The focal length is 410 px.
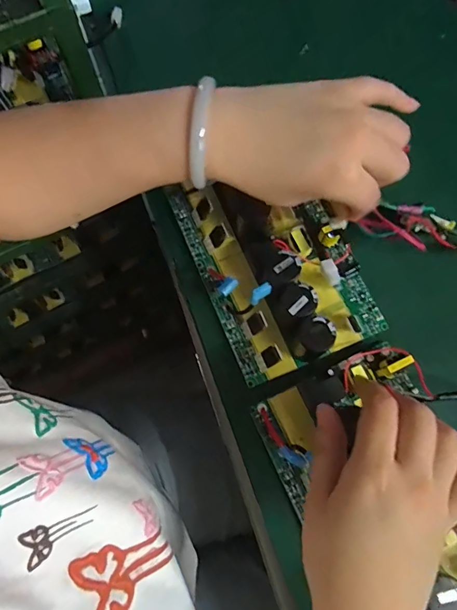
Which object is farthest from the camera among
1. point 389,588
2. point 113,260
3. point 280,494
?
point 113,260

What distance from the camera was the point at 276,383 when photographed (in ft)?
1.201

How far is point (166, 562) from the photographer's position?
0.252 m

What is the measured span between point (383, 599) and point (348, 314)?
8.87 inches

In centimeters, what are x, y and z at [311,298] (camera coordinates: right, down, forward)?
(6.7, -0.5, 33.4)

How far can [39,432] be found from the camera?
0.235 m

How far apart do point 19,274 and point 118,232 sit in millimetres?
158

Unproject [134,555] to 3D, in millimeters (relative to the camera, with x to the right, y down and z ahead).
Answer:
(-55, 146, 241)

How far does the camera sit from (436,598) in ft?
0.893

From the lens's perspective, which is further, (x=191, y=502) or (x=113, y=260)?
(x=113, y=260)

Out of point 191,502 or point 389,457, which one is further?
point 191,502

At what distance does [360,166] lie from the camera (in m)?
0.247

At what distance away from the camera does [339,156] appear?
9.37 inches

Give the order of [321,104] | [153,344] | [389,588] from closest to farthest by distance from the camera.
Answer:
[389,588]
[321,104]
[153,344]

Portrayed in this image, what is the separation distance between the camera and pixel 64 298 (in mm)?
728

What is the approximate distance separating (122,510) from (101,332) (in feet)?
2.390

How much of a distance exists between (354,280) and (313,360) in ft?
0.285

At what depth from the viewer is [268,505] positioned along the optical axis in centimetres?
35.1

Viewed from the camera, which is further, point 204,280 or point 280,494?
point 204,280

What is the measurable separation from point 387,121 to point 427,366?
0.219 m

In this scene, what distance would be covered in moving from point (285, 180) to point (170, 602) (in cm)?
26.1

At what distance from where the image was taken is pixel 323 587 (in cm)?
22.1

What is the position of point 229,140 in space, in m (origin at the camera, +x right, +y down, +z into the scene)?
(0.001, -0.098, 0.248)
